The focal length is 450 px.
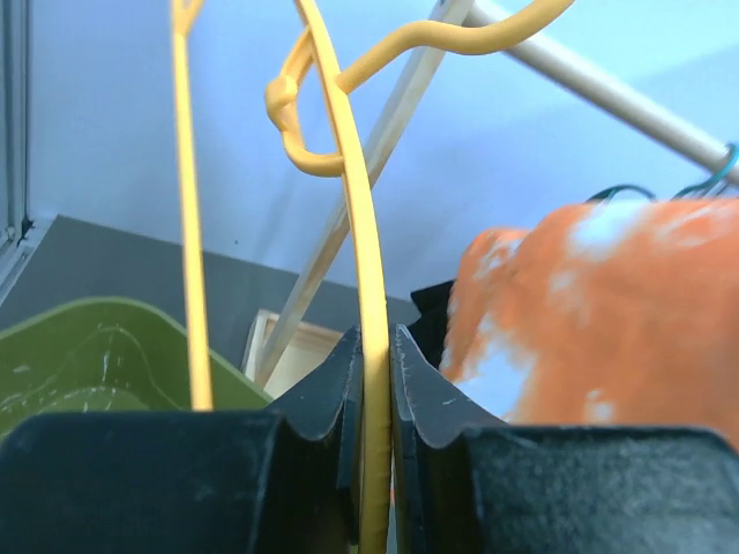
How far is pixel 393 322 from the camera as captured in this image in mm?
947

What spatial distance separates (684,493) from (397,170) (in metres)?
0.800

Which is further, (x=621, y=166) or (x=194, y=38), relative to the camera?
(x=621, y=166)

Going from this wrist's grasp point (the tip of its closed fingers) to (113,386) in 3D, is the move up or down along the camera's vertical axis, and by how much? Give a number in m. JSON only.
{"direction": "down", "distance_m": 0.113}

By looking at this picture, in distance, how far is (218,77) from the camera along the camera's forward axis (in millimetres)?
652

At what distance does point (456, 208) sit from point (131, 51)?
23.12 inches

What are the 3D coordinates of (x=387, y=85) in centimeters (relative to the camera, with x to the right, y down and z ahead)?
(1.9, -29.8, 69.9)

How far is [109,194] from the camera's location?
74.3 centimetres

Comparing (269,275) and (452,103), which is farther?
(269,275)

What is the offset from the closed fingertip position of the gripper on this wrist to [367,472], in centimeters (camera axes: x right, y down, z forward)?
(-0.3, 2.4, -5.0)

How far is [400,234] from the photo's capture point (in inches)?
35.48

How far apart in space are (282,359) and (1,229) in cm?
48.2

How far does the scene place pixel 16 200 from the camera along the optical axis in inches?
27.67

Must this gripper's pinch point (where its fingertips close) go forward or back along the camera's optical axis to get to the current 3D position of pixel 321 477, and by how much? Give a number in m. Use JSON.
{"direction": "back", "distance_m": 0.101}

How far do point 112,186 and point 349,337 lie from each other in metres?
0.758

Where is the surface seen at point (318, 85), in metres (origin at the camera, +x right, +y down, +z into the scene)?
(-0.087, -0.291, 0.682)

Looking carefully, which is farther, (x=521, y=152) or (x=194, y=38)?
(x=521, y=152)

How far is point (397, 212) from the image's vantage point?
86.5 centimetres

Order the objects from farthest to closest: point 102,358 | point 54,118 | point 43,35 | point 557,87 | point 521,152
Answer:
1. point 521,152
2. point 557,87
3. point 54,118
4. point 43,35
5. point 102,358

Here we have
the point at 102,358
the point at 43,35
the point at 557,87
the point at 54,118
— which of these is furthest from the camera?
the point at 557,87

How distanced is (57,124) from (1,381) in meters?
0.412

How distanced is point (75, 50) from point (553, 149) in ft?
2.514

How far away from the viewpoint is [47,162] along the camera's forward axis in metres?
0.691

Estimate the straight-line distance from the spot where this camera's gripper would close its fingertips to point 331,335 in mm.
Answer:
628

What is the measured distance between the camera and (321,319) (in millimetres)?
857

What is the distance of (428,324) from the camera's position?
1.964ft

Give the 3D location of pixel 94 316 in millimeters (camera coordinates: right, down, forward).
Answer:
(-301, 42, 477)
